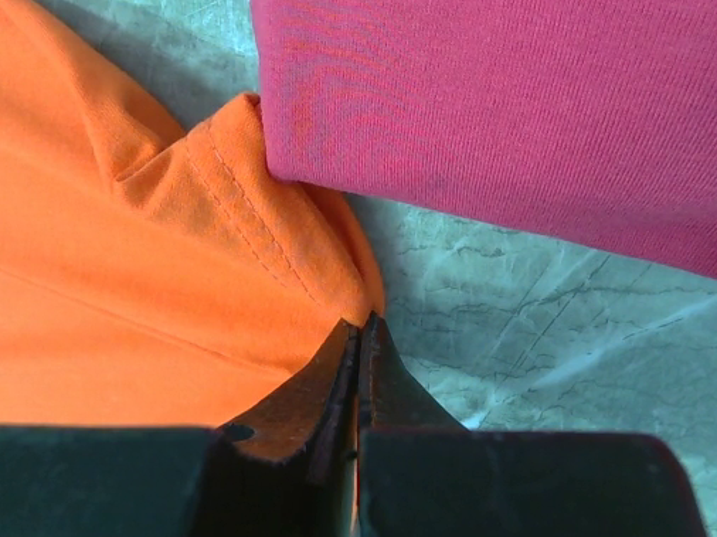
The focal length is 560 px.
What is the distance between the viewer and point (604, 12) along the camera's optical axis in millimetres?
75

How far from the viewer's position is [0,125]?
16.3cm

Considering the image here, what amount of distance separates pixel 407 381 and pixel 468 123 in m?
0.046

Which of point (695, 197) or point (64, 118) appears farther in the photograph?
point (64, 118)

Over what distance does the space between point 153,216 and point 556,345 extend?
0.102 metres

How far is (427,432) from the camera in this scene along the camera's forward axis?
34 mm

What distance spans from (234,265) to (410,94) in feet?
0.264

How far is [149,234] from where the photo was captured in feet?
0.548

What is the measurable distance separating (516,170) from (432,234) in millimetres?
43

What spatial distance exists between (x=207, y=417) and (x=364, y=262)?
3.72 inches

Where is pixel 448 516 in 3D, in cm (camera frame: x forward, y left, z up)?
(3.1, -0.5, -1.4)

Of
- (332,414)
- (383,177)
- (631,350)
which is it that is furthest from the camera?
(631,350)

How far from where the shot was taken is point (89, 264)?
179 millimetres

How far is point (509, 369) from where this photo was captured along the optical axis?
14.3cm

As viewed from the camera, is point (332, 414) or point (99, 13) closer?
point (332, 414)

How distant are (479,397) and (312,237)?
0.064 metres

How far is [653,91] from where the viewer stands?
0.077 m

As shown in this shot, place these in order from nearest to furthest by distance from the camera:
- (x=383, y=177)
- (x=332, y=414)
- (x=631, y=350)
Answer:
(x=332, y=414)
(x=383, y=177)
(x=631, y=350)

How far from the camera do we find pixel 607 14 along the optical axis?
0.246ft

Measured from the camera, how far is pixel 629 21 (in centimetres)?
7.4

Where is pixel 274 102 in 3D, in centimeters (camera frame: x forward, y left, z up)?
(10.8, 1.6, 3.2)

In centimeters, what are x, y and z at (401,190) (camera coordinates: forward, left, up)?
(10.9, -0.9, 1.5)
